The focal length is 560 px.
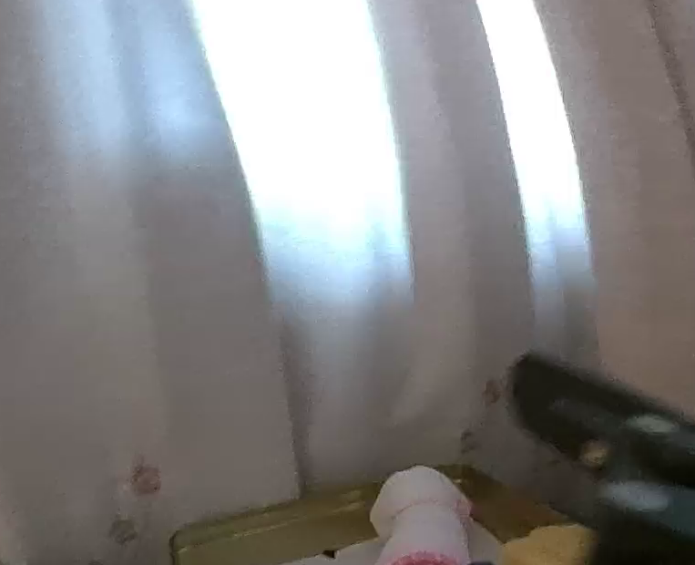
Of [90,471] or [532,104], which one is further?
[532,104]

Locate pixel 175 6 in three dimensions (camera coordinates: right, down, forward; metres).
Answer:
(-0.085, -0.161, 0.279)

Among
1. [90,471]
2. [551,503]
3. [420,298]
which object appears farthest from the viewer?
[551,503]

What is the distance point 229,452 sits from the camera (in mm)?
303

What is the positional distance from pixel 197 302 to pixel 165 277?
0.022 m

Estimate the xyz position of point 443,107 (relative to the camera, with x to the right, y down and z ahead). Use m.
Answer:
(0.064, -0.112, 0.340)

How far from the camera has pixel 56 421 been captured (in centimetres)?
26.1

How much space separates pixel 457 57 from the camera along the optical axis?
13.49 inches

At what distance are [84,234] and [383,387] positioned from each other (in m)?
0.202

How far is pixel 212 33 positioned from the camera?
12.29 inches

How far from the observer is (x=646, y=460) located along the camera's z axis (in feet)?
0.252

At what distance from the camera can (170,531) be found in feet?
0.958

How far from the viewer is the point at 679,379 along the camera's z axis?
29.5 centimetres

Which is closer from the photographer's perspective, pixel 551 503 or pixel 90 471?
pixel 90 471

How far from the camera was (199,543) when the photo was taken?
0.938 ft

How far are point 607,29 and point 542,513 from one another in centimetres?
27.7

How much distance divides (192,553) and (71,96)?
264 millimetres
